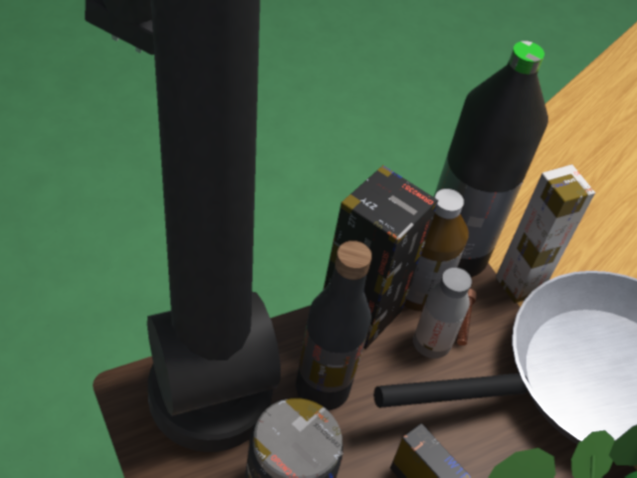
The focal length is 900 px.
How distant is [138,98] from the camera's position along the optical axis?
2.238 metres

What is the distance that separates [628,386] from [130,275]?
1.150 m

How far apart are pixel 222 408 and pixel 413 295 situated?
26.8cm

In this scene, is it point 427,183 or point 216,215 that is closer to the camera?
point 216,215

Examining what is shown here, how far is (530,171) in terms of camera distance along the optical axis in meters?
1.224

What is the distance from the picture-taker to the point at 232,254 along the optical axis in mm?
746

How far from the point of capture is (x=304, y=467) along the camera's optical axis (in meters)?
0.788

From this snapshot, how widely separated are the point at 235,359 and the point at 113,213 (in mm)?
1227

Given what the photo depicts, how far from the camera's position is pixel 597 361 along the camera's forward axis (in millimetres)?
1035

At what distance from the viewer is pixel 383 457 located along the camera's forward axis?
0.932m

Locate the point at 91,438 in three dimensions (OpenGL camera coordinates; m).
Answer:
(-0.420, -0.369, -1.650)

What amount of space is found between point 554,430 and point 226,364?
377mm

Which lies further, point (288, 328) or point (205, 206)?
point (288, 328)

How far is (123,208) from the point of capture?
6.582ft

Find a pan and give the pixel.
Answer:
[593,360]

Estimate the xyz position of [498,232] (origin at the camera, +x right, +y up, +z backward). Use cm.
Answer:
(20.6, 0.7, -104.3)

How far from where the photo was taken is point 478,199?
0.984 meters

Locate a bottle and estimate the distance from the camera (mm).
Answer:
(443, 314), 952 mm
